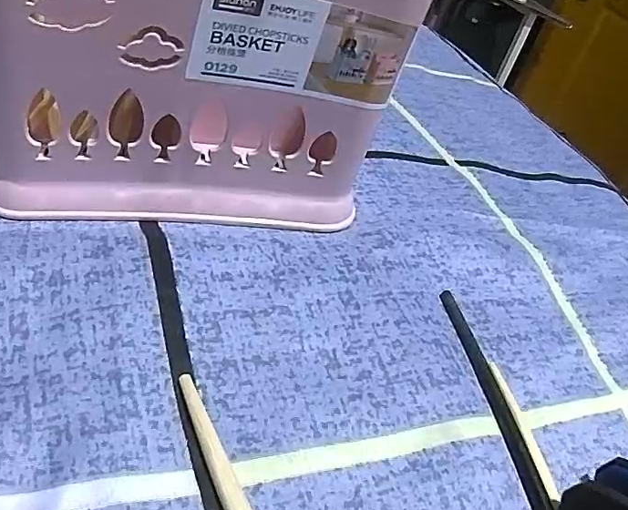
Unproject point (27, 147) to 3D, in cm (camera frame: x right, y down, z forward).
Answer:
(-9.5, -4.1, 17.1)

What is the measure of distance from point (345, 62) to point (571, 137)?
1.646 metres

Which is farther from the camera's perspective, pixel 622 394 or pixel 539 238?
pixel 539 238

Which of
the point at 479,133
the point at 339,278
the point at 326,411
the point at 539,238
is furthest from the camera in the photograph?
the point at 479,133

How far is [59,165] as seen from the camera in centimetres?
17.9

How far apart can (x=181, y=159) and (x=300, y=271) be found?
0.187 feet

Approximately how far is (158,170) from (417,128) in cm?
18.6

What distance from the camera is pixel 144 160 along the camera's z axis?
18.8 centimetres

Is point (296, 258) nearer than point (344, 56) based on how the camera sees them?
No

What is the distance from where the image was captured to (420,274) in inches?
8.41

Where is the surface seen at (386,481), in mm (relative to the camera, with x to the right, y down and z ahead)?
(20, 60, 141)

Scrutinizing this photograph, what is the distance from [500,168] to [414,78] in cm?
12.2

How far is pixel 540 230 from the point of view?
0.902ft

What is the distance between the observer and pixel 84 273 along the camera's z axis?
16.4cm

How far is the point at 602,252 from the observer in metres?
0.285

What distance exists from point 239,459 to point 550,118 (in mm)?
1617

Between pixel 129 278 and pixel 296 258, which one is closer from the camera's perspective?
pixel 129 278

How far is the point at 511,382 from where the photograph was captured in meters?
0.185

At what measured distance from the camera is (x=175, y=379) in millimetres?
146

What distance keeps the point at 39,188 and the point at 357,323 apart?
12.0 cm

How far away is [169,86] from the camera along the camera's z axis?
0.171 m

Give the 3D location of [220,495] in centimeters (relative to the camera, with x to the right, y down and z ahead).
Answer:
(-2.2, 5.7, 12.3)

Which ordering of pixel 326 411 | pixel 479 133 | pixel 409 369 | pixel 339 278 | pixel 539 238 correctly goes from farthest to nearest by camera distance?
pixel 479 133, pixel 539 238, pixel 339 278, pixel 409 369, pixel 326 411
